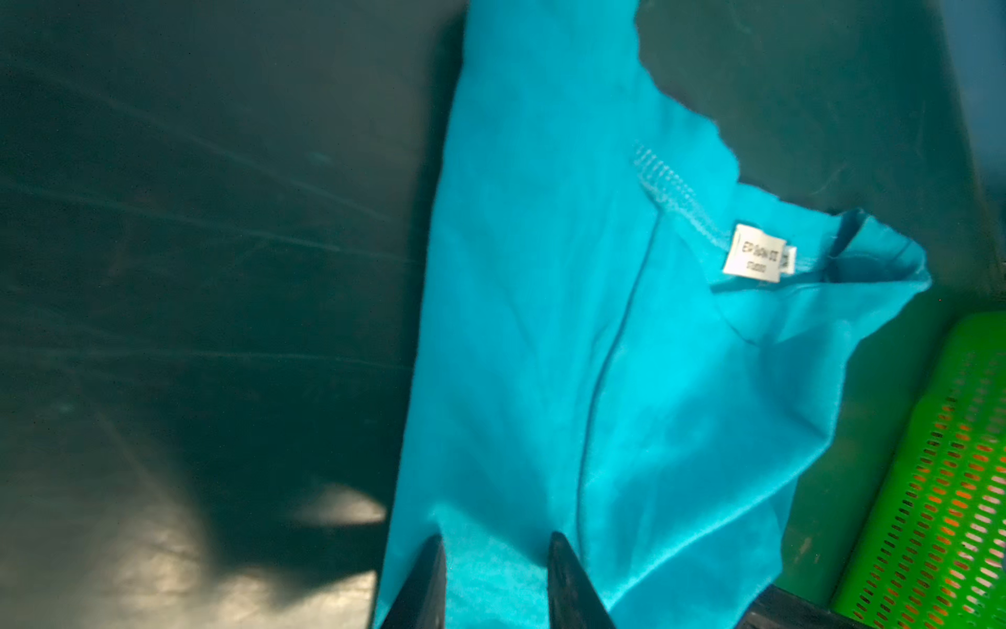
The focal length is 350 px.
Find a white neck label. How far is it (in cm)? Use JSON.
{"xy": [753, 256], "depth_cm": 12.3}
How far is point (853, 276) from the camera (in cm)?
15.6
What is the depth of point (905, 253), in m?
0.172
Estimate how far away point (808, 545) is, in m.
0.255
